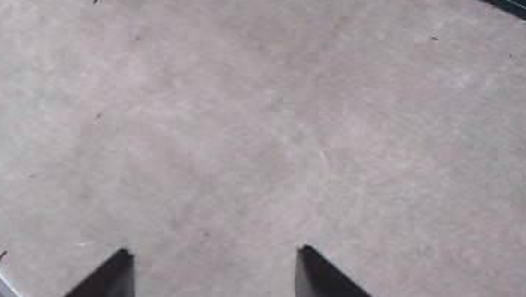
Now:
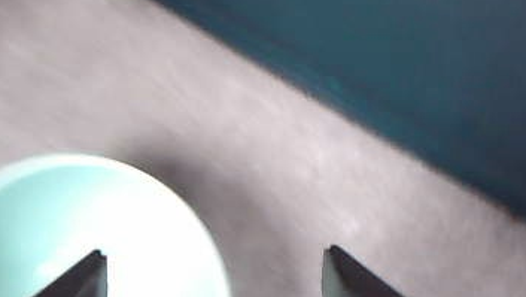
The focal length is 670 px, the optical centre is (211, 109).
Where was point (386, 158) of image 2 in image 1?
[503, 25]
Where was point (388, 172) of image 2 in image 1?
[504, 36]
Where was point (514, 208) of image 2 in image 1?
out of view
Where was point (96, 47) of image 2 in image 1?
out of view
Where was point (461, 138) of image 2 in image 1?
out of view
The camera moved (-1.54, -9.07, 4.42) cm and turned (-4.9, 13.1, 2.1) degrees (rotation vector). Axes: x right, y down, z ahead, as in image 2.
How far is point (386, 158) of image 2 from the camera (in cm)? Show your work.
In image 1: (503, 25)
Lens distortion: small
Without the rotation = (503, 25) rotated by (4.9, -13.1, -2.1) degrees = (333, -34)
Disparity in y = -34 - 158 = -192 px
Pixels from centre = -34 - 109 = -143 px
Depth = (focal length · move down - pixels from centre · move ahead) / disparity = (670 · (-9.07) - (-143) · 4.42) / (-192) = (-6076.9 - (-632.06)) / (-192) = -5444.84 / (-192) = 28.4 cm
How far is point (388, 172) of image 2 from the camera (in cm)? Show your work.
In image 1: (504, 36)
Lens distortion: small
Without the rotation = (504, 36) rotated by (4.9, -13.1, -2.1) degrees = (334, -23)
Disparity in y = -23 - 172 = -195 px
Pixels from centre = -23 - 109 = -132 px
Depth = (focal length · move down - pixels from centre · move ahead) / disparity = (670 · (-9.07) - (-132) · 4.42) / (-195) = (-6076.9 - (-583.44)) / (-195) = -5493.46 / (-195) = 28.2 cm
